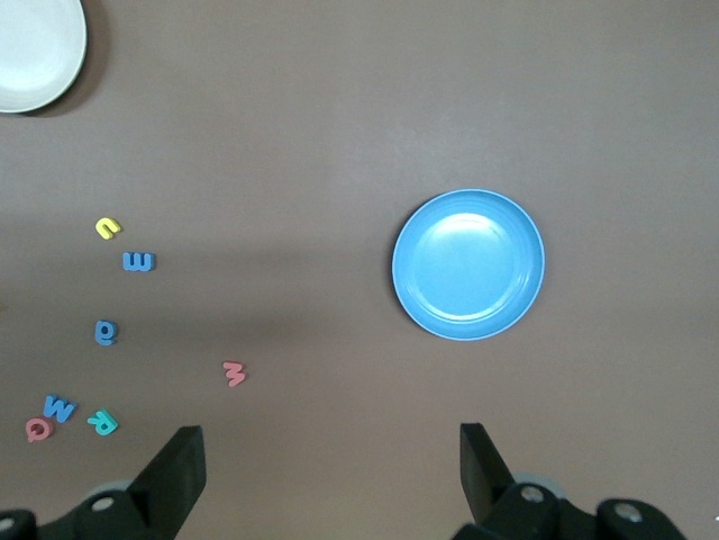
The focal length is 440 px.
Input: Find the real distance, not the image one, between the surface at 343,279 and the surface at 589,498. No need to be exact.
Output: about 495mm
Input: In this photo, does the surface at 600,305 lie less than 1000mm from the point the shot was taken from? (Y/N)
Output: Y
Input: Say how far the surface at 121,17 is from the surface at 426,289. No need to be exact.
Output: about 507mm
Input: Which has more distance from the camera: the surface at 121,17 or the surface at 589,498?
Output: the surface at 589,498
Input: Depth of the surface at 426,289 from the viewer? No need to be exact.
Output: about 580mm
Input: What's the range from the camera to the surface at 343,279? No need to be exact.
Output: about 582mm
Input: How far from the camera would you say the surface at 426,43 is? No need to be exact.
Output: about 535mm
